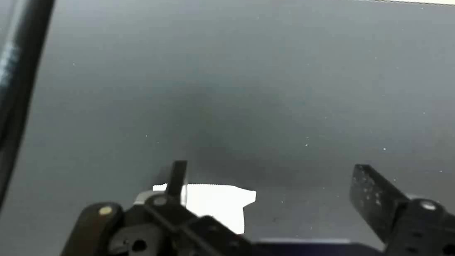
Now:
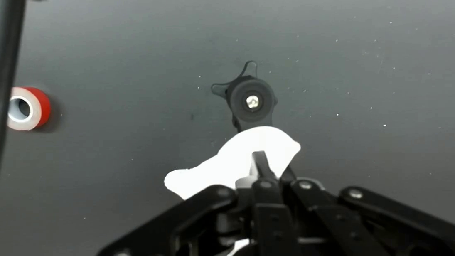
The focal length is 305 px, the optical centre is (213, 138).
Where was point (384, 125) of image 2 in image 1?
hidden
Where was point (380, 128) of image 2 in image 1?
hidden
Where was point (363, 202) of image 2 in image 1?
on the gripper
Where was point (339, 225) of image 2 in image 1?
on the gripper
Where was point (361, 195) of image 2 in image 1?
on the gripper
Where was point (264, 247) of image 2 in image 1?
on the gripper
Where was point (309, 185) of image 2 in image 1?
on the gripper
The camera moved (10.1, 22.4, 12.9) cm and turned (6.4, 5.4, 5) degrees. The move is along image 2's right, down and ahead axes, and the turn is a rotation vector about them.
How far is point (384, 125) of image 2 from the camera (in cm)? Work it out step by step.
In image 1: hidden, so can't triangulate
Estimated depth ≈ 41.5 cm
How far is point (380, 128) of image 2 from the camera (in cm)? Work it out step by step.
In image 1: hidden, so can't triangulate
Estimated depth ≈ 41.5 cm
